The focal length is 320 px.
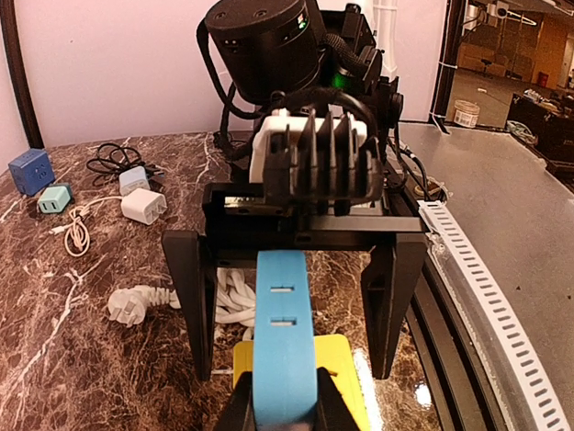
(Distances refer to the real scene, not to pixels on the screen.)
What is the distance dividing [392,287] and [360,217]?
3.9cm

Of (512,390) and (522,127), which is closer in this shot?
(512,390)

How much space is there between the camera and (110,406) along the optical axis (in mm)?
185

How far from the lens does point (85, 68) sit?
0.56 metres

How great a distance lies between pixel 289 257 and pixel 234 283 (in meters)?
0.17

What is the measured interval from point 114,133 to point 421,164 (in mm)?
671

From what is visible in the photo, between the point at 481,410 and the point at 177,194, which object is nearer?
the point at 481,410

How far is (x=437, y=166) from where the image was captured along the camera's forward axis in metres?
0.51

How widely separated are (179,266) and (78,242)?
0.855ft

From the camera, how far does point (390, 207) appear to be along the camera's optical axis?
1.343 ft

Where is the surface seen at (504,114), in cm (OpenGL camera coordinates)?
(285.8, 131.5, -330.5)

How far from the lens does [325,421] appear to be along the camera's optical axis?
0.207ft

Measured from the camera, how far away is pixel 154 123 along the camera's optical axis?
2.166 ft

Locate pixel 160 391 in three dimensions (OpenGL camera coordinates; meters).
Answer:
(-0.096, -0.136, -0.202)

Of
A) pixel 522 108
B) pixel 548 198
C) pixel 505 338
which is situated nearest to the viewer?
pixel 505 338

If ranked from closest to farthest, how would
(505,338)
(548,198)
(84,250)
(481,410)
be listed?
(481,410) → (505,338) → (84,250) → (548,198)

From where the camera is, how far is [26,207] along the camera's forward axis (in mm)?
387

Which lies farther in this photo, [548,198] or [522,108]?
[522,108]

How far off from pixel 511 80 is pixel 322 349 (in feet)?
20.71

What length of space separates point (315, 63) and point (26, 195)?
53.4 centimetres

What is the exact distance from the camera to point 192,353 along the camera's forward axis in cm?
14.1

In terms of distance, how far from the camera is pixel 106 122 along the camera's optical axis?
25.43 inches

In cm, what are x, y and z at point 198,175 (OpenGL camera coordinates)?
(-13.4, 6.1, -46.3)
